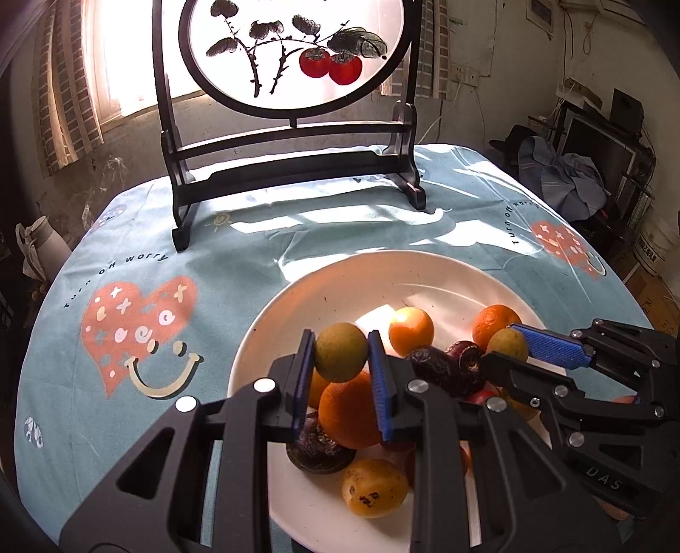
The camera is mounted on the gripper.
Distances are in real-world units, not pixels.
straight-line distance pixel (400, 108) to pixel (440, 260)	0.262 metres
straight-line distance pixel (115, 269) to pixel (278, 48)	0.351 metres
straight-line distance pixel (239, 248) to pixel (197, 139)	0.775 metres
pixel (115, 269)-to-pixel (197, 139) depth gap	0.517 metres
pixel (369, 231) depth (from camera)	0.316 metres
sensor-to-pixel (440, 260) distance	0.237 metres
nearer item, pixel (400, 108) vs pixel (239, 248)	pixel (239, 248)
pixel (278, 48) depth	0.232 metres
